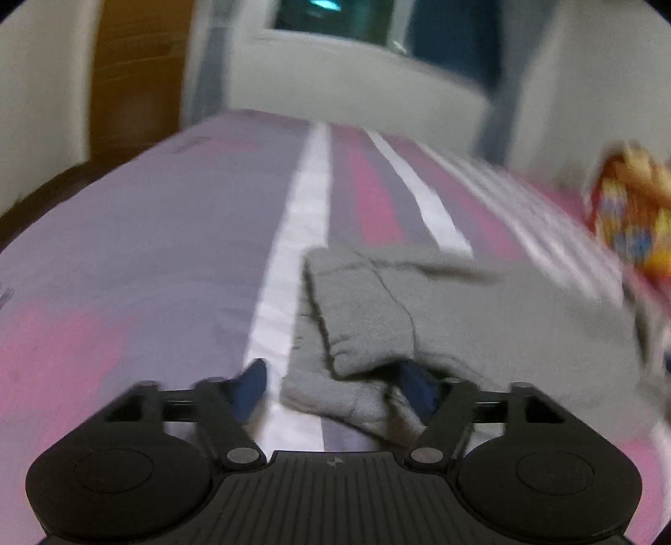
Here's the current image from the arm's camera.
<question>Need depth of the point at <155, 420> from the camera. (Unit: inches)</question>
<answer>Approximately 2.7 in.</answer>
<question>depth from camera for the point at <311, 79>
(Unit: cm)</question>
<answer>Around 145.2 cm.</answer>
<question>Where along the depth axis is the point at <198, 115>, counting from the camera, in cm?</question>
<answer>Close to 137.6 cm.</answer>
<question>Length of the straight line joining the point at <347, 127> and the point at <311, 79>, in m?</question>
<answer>It's about 0.885 m.</answer>
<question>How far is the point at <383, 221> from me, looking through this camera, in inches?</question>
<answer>The depth is 14.4 in.</answer>
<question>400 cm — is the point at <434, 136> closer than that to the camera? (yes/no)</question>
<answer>yes</answer>
